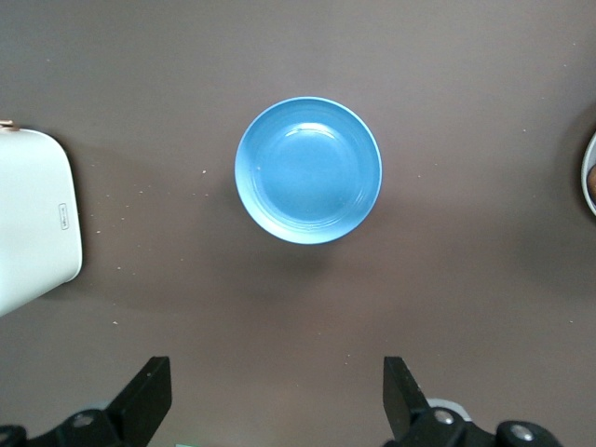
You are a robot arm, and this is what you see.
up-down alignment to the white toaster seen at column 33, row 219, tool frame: 47 mm up
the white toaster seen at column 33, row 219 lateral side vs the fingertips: left
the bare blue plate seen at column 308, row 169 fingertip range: 369 mm
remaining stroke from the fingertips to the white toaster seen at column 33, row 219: 296 mm
